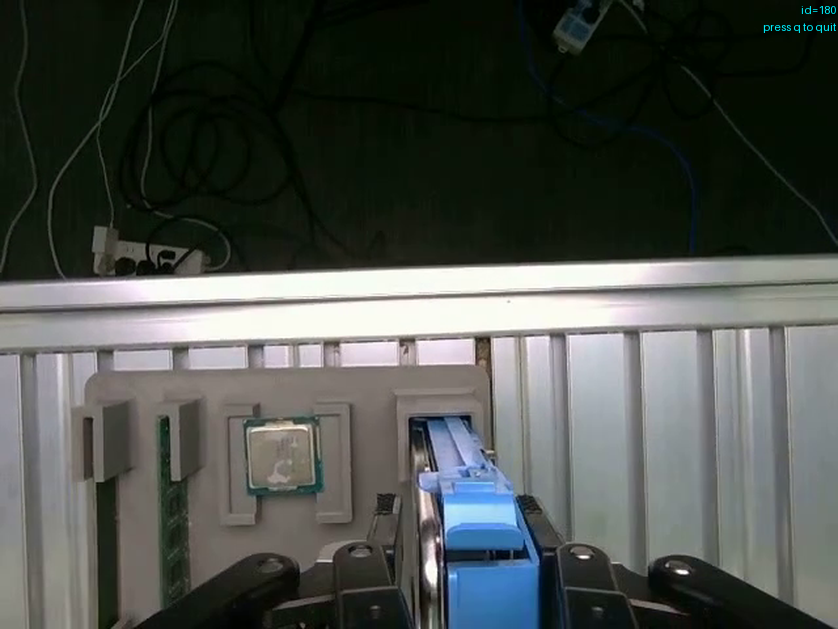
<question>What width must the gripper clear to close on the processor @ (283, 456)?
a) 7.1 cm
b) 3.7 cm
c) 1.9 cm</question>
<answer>b</answer>
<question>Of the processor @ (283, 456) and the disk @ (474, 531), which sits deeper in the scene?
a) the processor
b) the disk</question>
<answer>a</answer>
